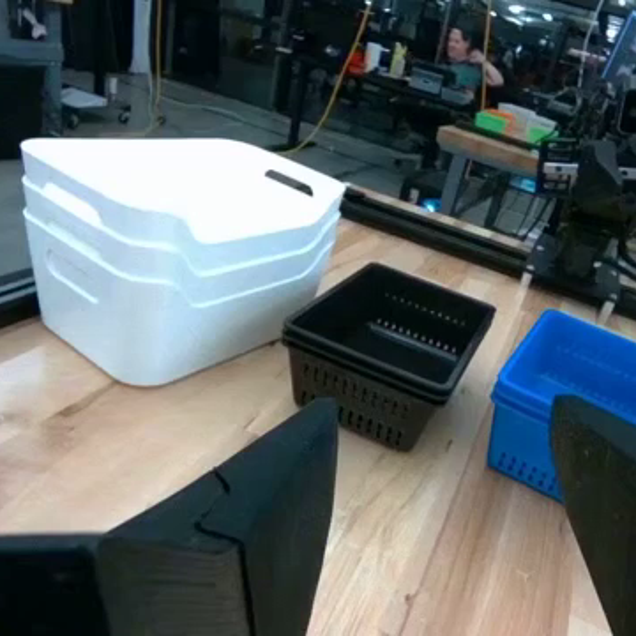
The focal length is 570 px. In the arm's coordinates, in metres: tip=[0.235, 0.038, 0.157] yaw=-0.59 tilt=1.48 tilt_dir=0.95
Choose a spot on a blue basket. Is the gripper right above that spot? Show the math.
Blue basket: pixel (571, 361)
Where the gripper would land: below the image
Error right in the image: about 0.177 m
Error up in the image: about 0.324 m
Image right, in the arm's axes = (cos(yaw), sin(yaw)) = (cos(-0.59), sin(-0.59)) = (0.831, -0.556)
Image up, in the arm's axes = (-sin(yaw), cos(yaw)) = (0.556, 0.831)
Move = error right * image right + error up * image up = 0.177 * (0.831, -0.556) + 0.324 * (0.556, 0.831) = (0.327, 0.171) m
New position = tip + move = (0.235, 0.038) + (0.327, 0.171) = (0.562, 0.209) m
Distance to move = sqrt(0.327^2 + 0.171^2) = 0.369 m
Lined up (within 0.02 m)? 0.369 >= 0.02, so no
